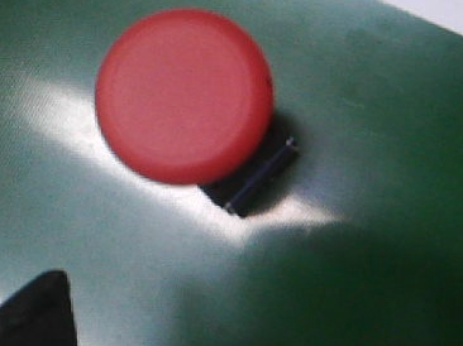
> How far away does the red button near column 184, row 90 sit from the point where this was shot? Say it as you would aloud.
Five inches.
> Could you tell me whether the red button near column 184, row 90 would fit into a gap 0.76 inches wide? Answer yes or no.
No.
